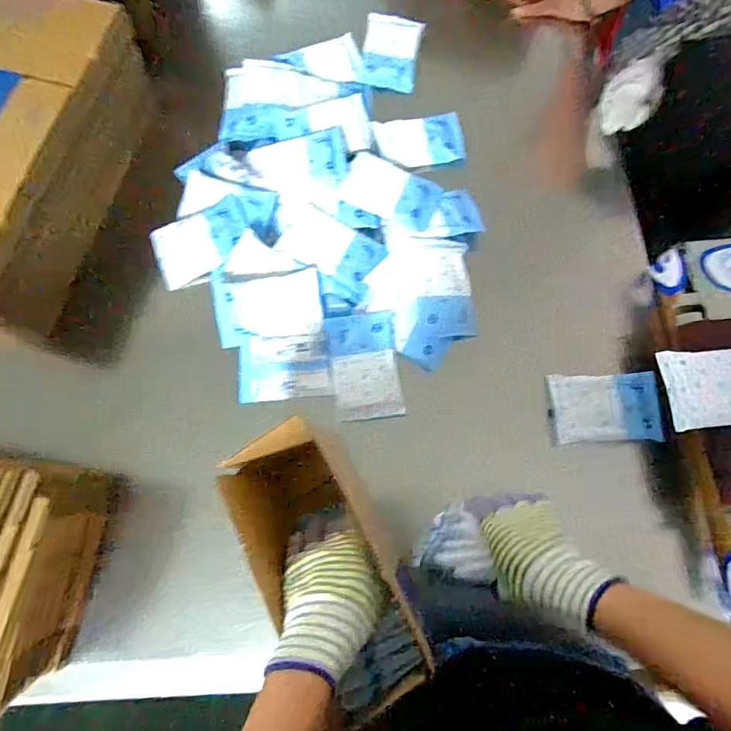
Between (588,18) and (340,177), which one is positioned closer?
(340,177)

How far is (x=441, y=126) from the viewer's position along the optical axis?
0.761 metres

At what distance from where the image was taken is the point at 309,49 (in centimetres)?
80.6

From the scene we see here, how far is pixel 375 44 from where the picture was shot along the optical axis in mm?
814

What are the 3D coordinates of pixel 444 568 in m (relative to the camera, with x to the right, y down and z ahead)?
(0.079, 0.203, 0.492)

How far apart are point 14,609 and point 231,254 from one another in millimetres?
458

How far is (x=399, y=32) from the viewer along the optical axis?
0.821 meters

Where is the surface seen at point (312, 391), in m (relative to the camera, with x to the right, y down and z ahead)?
(-0.068, 0.033, 0.634)

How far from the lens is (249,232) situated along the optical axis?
2.182 ft

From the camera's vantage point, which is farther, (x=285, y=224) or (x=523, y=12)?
(x=523, y=12)

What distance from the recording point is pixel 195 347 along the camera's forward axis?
2.866 feet

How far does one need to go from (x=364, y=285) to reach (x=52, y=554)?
1.526 ft

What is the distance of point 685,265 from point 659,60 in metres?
0.318

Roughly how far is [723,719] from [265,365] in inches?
21.29

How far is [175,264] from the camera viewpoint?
689 mm

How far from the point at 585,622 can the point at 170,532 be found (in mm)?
695

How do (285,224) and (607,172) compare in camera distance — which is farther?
(607,172)

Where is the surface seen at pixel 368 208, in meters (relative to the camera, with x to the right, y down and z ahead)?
(0.005, -0.221, 0.696)

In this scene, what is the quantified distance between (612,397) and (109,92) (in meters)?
0.774

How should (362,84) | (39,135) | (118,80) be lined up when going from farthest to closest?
(362,84)
(118,80)
(39,135)

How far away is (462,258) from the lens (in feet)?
2.201

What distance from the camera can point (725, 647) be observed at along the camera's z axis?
0.338 meters

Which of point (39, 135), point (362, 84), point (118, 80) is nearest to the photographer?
point (39, 135)
